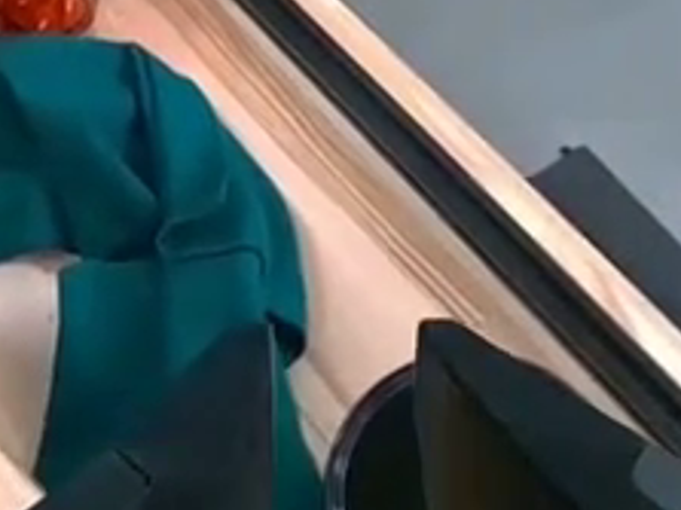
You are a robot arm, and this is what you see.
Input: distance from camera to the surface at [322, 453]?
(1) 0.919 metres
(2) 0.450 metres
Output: (2)
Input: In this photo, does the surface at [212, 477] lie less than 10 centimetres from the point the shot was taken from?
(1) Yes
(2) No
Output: (1)
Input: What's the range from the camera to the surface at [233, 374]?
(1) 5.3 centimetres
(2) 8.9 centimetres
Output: (2)
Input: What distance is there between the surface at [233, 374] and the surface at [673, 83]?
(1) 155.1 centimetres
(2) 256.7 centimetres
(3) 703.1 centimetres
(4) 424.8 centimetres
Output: (1)
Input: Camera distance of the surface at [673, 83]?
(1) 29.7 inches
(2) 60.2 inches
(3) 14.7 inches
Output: (2)
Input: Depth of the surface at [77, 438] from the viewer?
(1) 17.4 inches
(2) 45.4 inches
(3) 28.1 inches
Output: (1)
